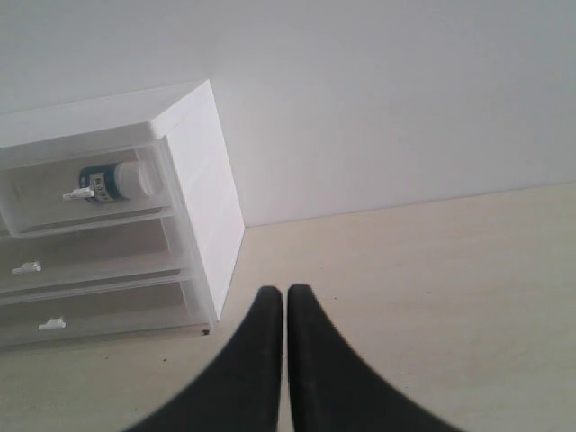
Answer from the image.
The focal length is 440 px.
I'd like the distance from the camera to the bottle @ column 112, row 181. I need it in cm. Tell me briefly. Roughly 42.3 cm from the viewpoint.
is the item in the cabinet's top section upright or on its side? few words on its side
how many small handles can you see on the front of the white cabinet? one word three
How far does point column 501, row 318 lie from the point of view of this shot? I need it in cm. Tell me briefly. That's 42.9 cm.
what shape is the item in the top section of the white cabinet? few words cylindrical
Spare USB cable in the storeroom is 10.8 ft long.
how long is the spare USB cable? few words 10.8 ft
